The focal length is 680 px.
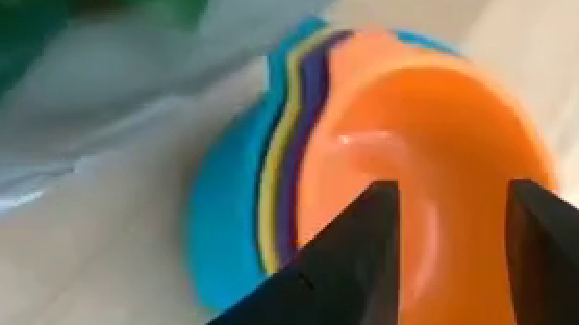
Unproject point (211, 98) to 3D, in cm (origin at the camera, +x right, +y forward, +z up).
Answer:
(-2.2, 19.8, 1.9)

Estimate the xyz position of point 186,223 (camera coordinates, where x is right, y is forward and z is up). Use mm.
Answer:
(-26, 186, -16)

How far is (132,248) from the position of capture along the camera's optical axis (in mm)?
182

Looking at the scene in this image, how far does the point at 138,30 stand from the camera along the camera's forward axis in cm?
5.2

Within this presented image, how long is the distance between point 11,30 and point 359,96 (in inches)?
4.51

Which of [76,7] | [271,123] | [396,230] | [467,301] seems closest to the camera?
[76,7]

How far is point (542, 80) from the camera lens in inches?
10.30

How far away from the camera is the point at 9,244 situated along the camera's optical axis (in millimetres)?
170

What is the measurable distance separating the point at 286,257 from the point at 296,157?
0.78 inches

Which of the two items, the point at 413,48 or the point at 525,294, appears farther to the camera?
the point at 413,48

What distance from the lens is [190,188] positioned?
0.190 meters

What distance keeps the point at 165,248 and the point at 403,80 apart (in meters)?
0.077

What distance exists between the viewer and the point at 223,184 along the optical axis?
0.157 metres

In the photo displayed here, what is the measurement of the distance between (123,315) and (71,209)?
2.9cm

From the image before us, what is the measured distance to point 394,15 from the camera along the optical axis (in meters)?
0.232

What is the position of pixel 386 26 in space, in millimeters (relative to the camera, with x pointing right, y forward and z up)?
(34, 229, 47)

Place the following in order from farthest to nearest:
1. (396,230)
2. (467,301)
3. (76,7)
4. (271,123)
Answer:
(467,301) → (271,123) → (396,230) → (76,7)

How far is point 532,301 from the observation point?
8.8 cm

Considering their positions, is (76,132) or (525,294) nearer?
(76,132)

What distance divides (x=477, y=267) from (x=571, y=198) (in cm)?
10.5

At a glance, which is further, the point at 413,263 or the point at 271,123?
the point at 413,263

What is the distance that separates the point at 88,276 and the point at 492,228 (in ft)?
0.336

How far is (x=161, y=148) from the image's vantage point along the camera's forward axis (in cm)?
18.9
